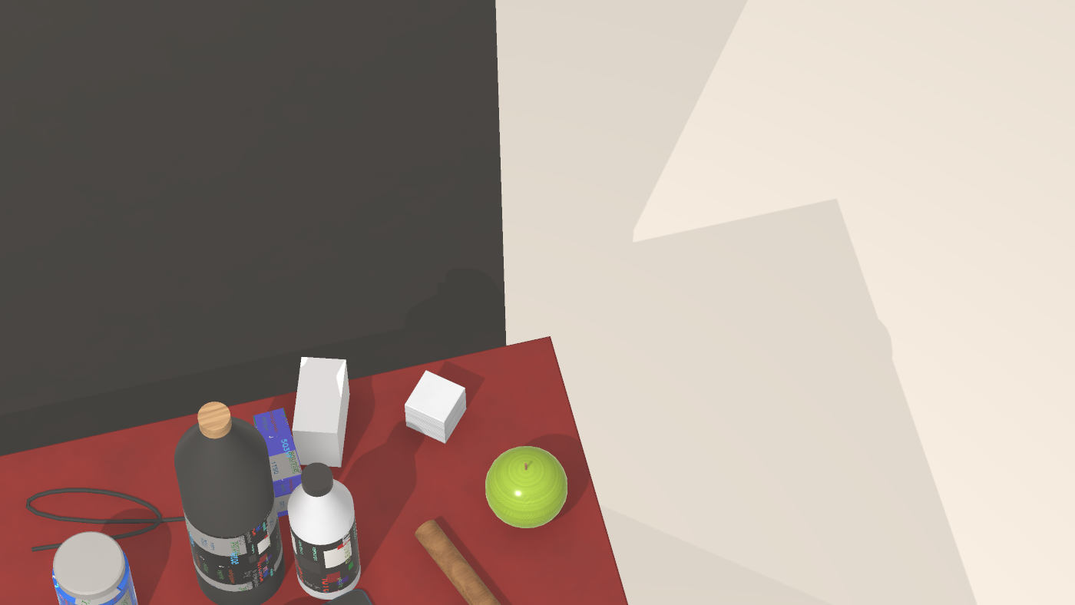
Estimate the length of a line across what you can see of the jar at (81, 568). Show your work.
Actual span ≈ 7.2 cm
Opposite edges: (53, 568), (129, 568)
Span in the image = 129 - 53 = 76 px
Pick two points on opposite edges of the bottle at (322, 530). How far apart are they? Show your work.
Actual span ≈ 6.2 cm
Opposite edges: (291, 534), (355, 526)
Span in the image = sqrt((355 - 291)^2 + (534 - 526)^2) = 64 px
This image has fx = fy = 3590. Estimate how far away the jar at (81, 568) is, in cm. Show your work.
Depth = focal length * actual span / span in the image = 3590 * 7.2 / 76 = 340.1 cm
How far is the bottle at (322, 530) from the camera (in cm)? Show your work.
Depth = focal length * actual span / span in the image = 3590 * 6.2 / 64 = 347.8 cm
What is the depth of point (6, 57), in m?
3.51
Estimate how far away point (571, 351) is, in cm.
459.2
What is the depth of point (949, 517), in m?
4.46
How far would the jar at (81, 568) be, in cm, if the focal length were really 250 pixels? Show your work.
Depth = focal length * actual span / span in the image = 250 * 7.2 / 76 = 23.7 cm
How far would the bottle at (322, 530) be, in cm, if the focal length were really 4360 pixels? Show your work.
Depth = focal length * actual span / span in the image = 4360 * 6.2 / 64 = 422.4 cm
